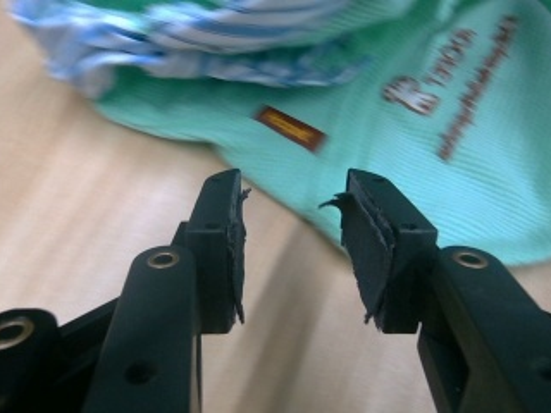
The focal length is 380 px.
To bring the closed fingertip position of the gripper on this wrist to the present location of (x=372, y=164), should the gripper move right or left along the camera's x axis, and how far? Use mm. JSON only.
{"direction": "right", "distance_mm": 31}

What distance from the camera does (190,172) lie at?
0.489 feet

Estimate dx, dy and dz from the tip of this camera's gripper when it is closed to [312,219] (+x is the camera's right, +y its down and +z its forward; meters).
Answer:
(0.006, 0.003, 0.027)

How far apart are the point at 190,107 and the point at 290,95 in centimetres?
4.3

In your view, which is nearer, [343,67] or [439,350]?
[439,350]

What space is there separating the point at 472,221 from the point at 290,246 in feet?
0.225

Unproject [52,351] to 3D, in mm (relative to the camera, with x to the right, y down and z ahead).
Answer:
(-33, 22, 54)

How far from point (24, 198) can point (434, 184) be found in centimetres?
15.9

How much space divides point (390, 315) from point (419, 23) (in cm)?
14.7

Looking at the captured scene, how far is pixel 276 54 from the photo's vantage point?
15.3 cm

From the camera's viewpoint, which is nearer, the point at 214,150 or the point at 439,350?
the point at 439,350

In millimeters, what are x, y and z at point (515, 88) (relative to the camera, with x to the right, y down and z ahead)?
(106, -52, 167)

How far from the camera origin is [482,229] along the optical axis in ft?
0.452

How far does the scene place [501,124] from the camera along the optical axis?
0.160 meters

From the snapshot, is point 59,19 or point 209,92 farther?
point 209,92

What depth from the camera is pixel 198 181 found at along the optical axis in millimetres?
147

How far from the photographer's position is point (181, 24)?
0.129 meters

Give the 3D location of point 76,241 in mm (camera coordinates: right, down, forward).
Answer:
(-72, 13, 133)

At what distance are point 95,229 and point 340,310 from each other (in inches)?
3.63

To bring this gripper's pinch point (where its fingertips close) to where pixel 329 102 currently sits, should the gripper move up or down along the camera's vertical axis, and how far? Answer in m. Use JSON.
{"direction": "up", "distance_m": 0.047}

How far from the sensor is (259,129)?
154 mm

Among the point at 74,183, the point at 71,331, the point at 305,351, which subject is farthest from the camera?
the point at 74,183

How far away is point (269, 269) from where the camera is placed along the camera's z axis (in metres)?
0.131

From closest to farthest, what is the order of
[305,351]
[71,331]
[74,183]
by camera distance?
1. [71,331]
2. [305,351]
3. [74,183]

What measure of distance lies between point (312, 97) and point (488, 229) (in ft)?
0.284

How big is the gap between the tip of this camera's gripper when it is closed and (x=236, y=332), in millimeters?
44

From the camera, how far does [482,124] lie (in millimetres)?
158
